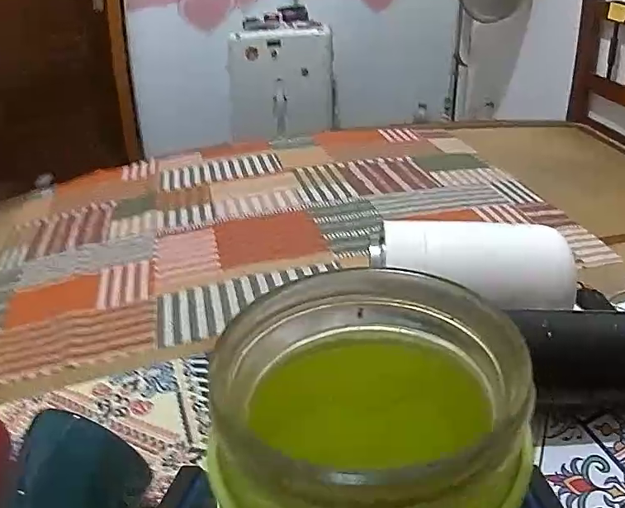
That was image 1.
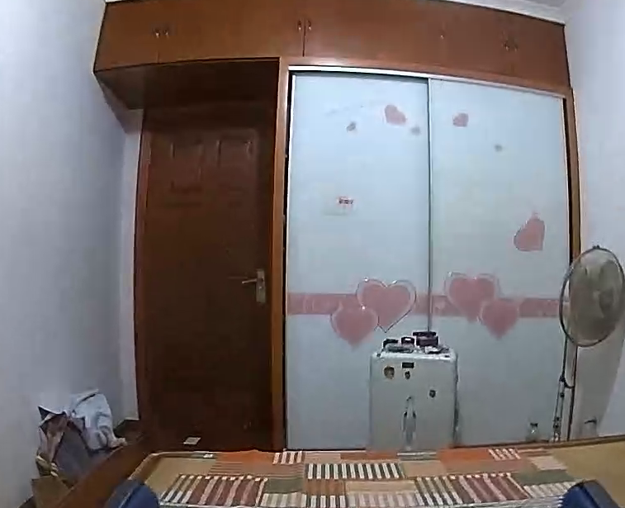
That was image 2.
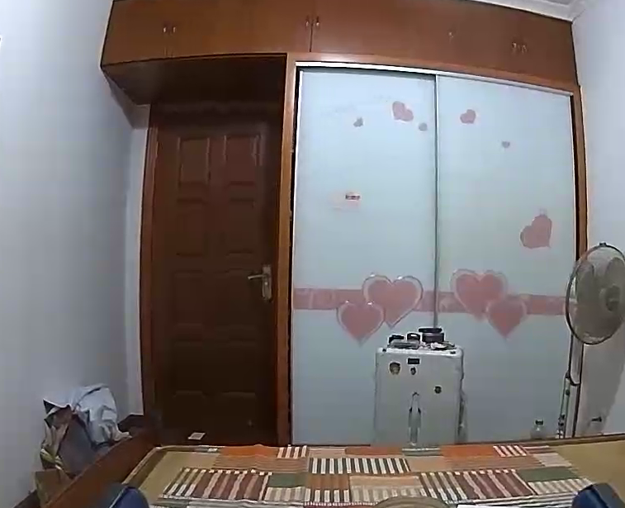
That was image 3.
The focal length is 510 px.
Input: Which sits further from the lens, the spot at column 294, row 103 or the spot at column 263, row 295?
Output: spot at column 263, row 295
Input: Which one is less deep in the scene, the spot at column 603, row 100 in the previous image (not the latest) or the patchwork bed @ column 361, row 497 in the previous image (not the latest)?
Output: patchwork bed @ column 361, row 497 in the previous image (not the latest)
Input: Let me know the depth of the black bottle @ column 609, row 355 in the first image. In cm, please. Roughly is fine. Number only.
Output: 25
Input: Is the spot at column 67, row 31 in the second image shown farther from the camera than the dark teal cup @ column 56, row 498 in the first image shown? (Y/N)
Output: Y
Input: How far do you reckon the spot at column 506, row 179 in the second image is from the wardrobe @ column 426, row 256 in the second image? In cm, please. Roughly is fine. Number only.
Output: 59
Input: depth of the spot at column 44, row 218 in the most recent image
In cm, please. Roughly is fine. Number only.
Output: 197
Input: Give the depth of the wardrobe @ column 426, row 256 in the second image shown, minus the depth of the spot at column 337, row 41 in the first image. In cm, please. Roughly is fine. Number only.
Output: 34
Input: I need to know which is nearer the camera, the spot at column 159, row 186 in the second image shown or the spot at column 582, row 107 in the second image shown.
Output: spot at column 582, row 107 in the second image shown
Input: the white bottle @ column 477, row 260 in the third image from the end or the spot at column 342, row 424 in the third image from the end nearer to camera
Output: spot at column 342, row 424 in the third image from the end
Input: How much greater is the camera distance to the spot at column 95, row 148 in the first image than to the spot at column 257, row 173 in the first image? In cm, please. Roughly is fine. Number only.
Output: 141
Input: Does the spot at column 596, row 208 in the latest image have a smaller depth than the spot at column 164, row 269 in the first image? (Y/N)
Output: N
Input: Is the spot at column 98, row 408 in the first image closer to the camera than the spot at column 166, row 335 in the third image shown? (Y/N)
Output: Y
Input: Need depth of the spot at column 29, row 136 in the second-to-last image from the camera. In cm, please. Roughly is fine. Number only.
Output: 184
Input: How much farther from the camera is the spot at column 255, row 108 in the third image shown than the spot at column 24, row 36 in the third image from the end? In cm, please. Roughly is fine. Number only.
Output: 93
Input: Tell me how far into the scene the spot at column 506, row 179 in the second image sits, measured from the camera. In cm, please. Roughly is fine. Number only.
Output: 245
